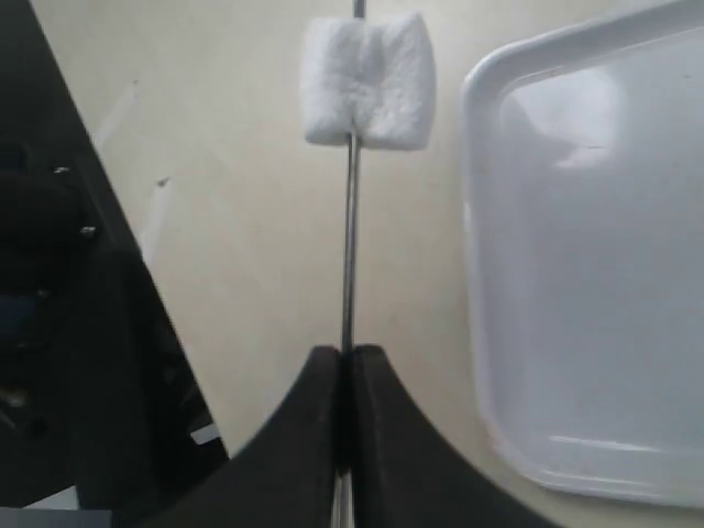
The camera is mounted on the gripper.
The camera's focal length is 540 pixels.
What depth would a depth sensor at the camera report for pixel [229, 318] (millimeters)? about 346 mm
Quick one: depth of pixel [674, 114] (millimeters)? about 221 mm
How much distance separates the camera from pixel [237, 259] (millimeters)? about 352 mm
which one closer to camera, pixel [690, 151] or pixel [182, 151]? pixel [690, 151]
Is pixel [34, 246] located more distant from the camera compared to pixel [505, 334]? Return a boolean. true
